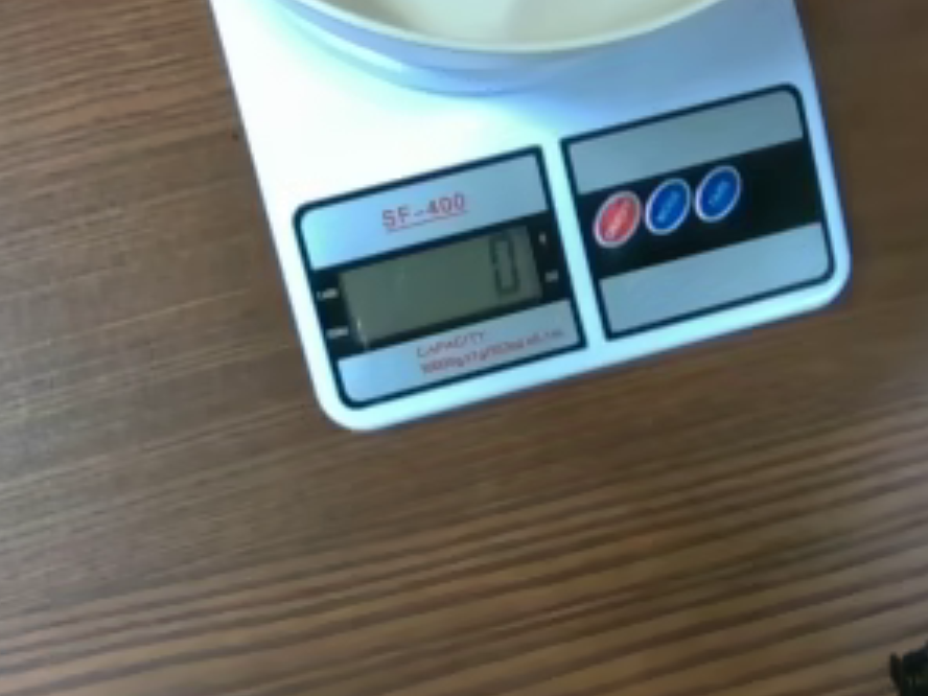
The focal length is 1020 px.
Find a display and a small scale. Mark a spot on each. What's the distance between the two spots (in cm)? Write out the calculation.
Display: at (427, 290), depth ≈ 27.0 cm
Small scale: at (572, 221), depth ≈ 27.2 cm
Difference across the image ≈ 4.3 cm
Depth difference = 27.2 - 27.0 = 0.2 cm
Straight-line distance = sqrt(difference across the image^2 + depth difference^2) = sqrt(4.3^2 + 0.2^2) = 4.3 cm
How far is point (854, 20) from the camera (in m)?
0.300
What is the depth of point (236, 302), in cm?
28.4
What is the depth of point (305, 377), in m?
0.285
